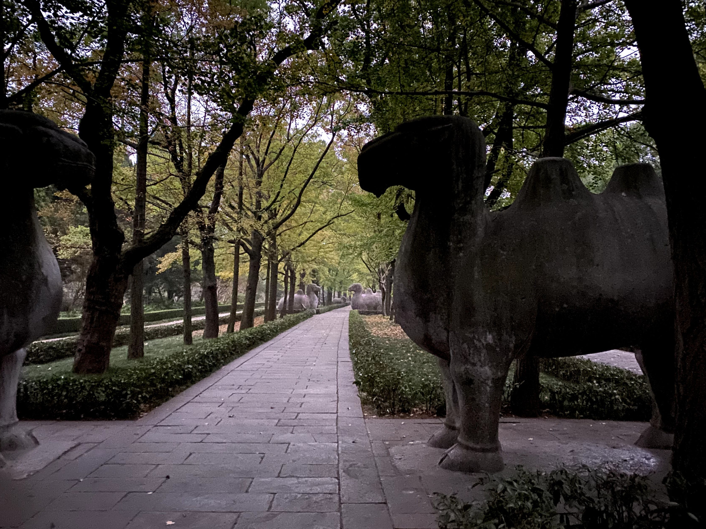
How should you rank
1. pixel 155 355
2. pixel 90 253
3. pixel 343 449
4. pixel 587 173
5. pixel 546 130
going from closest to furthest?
pixel 343 449
pixel 546 130
pixel 587 173
pixel 155 355
pixel 90 253

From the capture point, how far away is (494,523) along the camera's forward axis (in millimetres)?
2235

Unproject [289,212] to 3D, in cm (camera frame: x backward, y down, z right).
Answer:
(-1675, -205, -252)

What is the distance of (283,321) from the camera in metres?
21.2

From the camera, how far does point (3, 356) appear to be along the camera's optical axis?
3.81m

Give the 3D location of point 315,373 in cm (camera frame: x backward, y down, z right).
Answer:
(-932, 240, -84)

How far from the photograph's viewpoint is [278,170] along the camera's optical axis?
16881 mm

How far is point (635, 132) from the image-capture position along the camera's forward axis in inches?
345

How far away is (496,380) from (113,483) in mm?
3312

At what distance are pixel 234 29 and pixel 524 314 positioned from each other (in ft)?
17.2

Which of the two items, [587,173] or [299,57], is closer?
[299,57]

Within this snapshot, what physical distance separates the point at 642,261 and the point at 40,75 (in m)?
9.77

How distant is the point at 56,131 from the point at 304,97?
6906 mm

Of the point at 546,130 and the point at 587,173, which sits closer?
the point at 546,130

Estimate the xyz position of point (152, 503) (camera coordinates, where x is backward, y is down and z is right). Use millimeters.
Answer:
(-3156, 1816, -1522)

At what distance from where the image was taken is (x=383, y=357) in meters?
11.4

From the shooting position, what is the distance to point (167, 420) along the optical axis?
5.53m

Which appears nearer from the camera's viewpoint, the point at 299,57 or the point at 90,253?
the point at 299,57

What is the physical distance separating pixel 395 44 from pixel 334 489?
6091 mm

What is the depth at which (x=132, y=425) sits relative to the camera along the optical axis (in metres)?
5.31

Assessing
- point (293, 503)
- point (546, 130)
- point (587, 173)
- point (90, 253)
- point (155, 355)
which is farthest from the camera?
point (90, 253)

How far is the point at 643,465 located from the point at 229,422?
4.54m

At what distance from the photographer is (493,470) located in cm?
357
